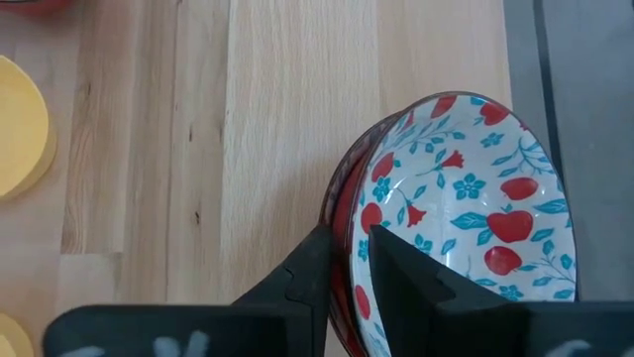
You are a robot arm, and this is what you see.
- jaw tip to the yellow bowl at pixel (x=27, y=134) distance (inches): 11.4
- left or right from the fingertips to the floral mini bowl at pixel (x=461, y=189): right
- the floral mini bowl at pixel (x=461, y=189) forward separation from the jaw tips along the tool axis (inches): 2.3
